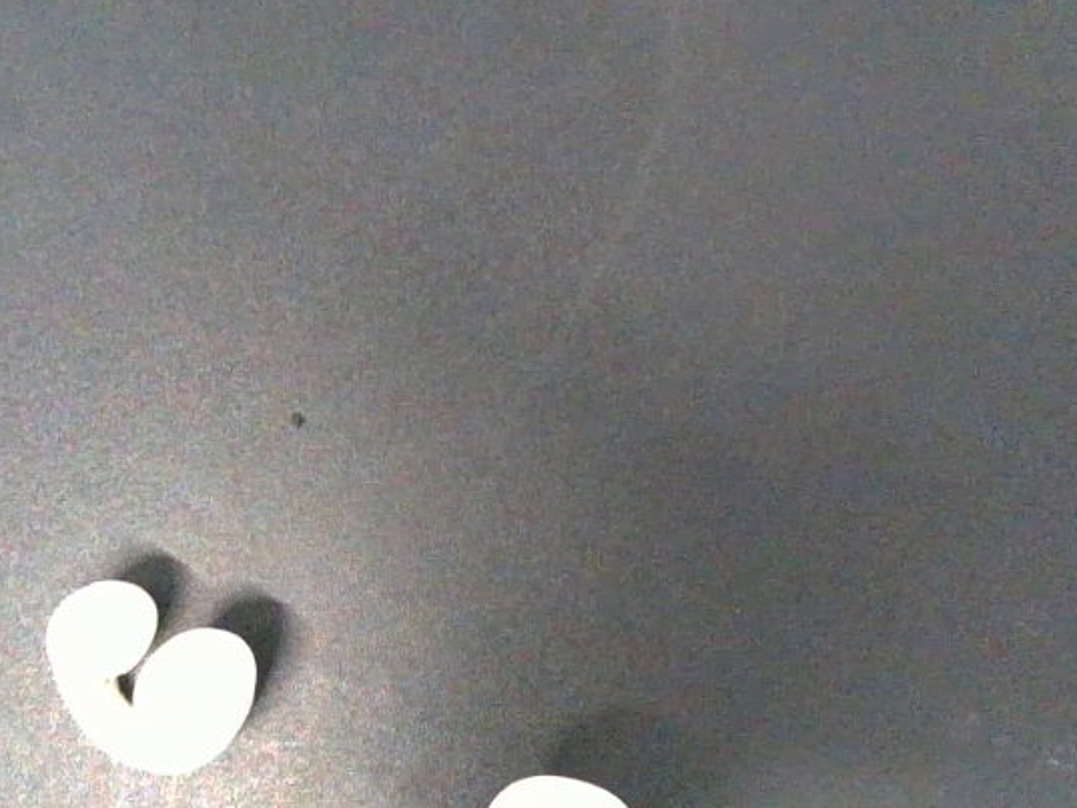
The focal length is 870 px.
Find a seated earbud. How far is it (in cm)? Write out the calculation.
Pixel: (165, 732)
Opposite edges: (47, 633), (239, 729)
Span in pixels = sqrt((239 - 47)^2 + (729 - 633)^2) = 215 px
True span ≈ 2.8 cm
Depth = focal length * true span / span in pixels = 870 * 2.8 / 215 = 11.3 cm
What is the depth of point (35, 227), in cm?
11.9
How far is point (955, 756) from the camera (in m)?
0.118
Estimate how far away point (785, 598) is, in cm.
11.8
